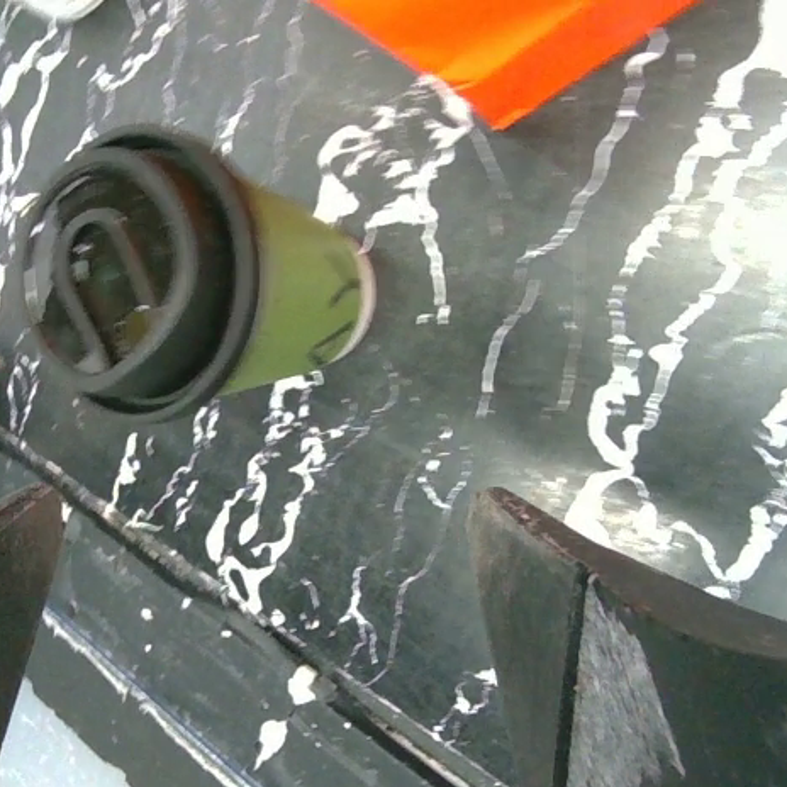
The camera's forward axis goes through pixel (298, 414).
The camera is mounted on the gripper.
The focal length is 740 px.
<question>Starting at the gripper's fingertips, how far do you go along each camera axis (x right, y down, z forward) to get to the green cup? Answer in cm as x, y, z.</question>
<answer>(-1.9, -5.0, 4.8)</answer>
